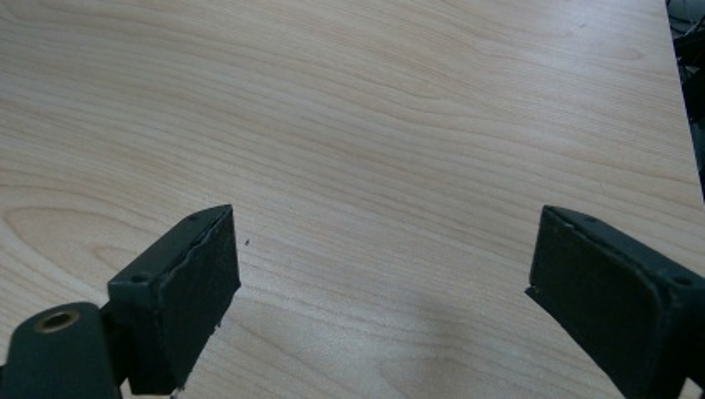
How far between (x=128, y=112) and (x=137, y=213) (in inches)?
2.13

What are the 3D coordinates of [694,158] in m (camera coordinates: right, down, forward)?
(0.164, -0.020, 0.172)

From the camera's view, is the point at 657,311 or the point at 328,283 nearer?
the point at 657,311

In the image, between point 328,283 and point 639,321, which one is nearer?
point 639,321

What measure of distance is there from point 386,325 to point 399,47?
0.148 meters

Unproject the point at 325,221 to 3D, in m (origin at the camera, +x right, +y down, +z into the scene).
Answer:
(-0.010, 0.008, 0.139)

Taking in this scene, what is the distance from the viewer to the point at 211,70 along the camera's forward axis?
177 mm

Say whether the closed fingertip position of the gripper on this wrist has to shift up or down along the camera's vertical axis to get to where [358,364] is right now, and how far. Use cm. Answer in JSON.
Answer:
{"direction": "down", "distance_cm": 4.4}

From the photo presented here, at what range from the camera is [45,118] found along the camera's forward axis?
0.154 meters

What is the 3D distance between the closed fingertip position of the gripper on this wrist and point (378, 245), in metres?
0.025

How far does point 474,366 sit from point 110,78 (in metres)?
0.197

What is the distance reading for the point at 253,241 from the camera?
0.133 m

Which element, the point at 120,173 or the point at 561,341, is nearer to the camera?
the point at 561,341

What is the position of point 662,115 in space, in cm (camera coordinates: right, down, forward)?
(16.2, -4.4, 18.6)

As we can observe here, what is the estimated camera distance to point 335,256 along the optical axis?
0.433 ft

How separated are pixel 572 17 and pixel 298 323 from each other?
24.8cm

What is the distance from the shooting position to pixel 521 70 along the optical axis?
196mm

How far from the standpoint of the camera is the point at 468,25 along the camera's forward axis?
0.213 meters

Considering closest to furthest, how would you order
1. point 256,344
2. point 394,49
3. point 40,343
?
point 40,343 < point 256,344 < point 394,49

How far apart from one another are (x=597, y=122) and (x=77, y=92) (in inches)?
9.82

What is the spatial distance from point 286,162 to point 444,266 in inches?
3.00

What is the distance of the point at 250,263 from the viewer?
5.05 inches

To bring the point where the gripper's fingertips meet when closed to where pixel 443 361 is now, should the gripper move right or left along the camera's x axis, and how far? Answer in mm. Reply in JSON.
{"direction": "right", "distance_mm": 21}

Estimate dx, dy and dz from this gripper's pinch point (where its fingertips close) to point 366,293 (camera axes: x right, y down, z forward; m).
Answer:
(-0.004, 0.024, 0.013)

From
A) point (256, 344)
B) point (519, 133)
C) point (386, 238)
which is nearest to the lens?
point (256, 344)

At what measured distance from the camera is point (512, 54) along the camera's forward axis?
203mm

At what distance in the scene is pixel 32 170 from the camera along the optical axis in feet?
0.461
